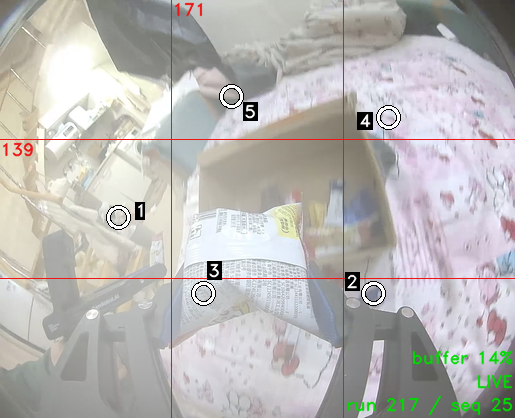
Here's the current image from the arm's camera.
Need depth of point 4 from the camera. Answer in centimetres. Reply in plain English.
That's 32.6 centimetres.

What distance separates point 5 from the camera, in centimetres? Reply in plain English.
Its depth is about 88.8 centimetres.

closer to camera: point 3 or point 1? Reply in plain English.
Point 3 is nearer the lens.

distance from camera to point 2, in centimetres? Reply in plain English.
Around 21.4 centimetres.

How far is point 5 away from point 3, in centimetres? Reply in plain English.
Close to 102.9 centimetres.

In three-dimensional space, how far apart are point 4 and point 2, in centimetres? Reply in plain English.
Estimated: 37.2 centimetres.

